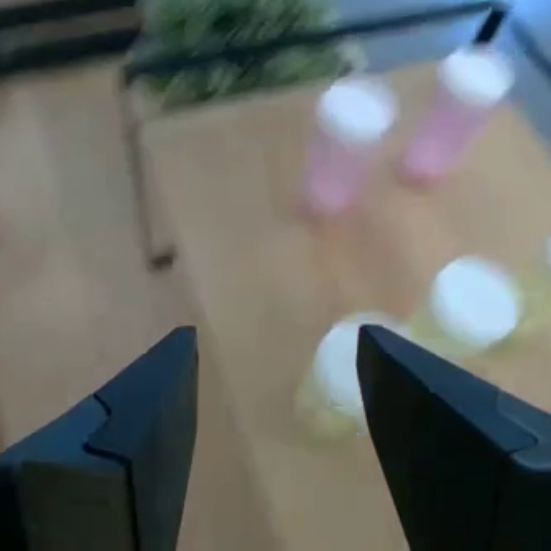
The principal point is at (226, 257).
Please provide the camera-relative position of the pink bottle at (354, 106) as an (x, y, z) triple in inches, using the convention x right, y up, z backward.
1.7, 2.1, -7.5
